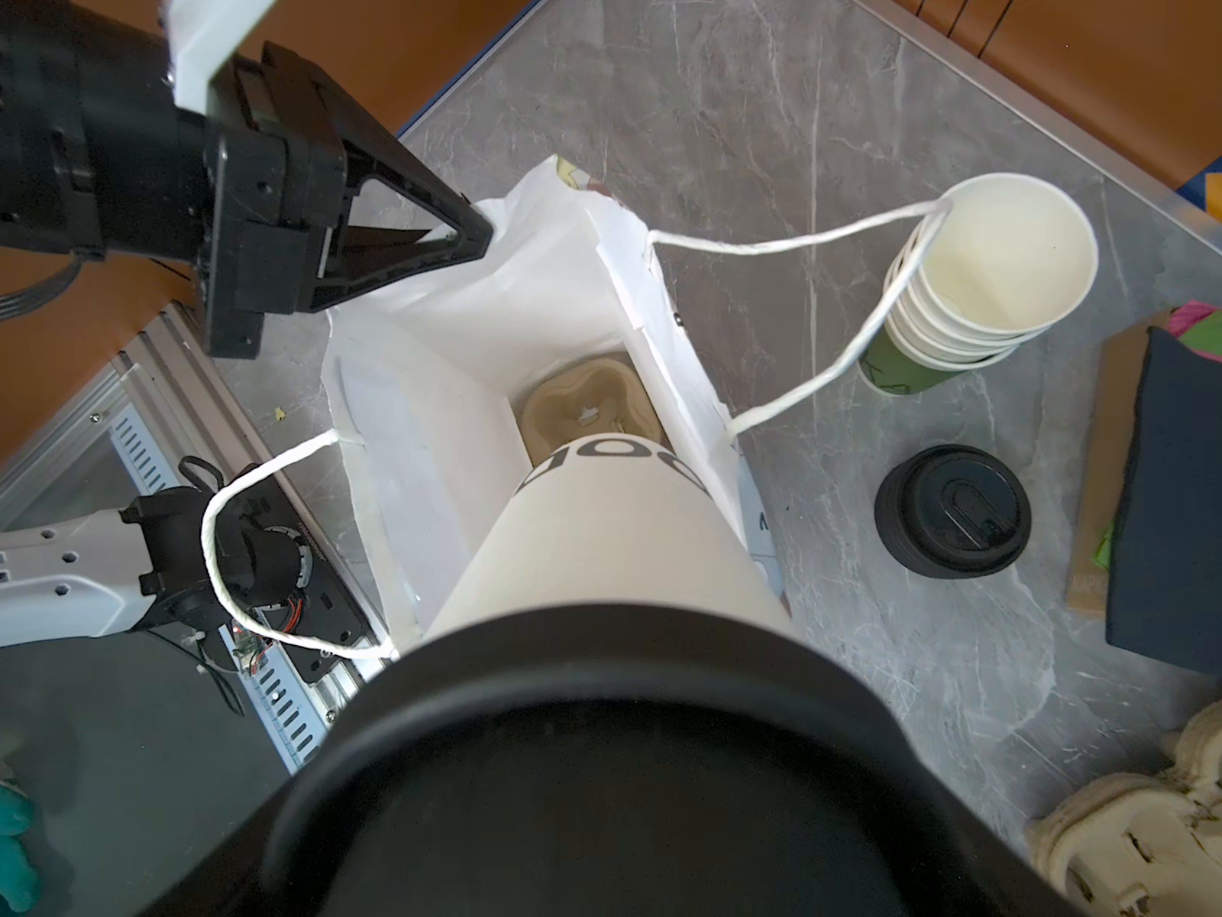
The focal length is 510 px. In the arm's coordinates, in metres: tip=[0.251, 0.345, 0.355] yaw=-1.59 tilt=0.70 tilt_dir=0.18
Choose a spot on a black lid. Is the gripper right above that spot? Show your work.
Black lid: at (952, 507)
Spot straight below the gripper: (675, 604)
Error right in the picture: about 0.195 m
Error up in the picture: about 0.064 m
Picture right, in the arm's axes = (cos(yaw), sin(yaw)) = (cos(-1.59), sin(-1.59)) = (-0.019, -1.000)
Picture up, in the arm's axes = (-sin(yaw), cos(yaw)) = (1.000, -0.019)
Move = error right * picture right + error up * picture up = 0.195 * (-0.019, -1.000) + 0.064 * (1.000, -0.019) = (0.060, -0.196) m
New position = tip + move = (0.251, 0.345) + (0.060, -0.196) = (0.311, 0.149) m
Distance to move = sqrt(0.060^2 + (-0.196)^2) = 0.205 m
Lined up (within 0.02 m)? 0.205 >= 0.02, so no
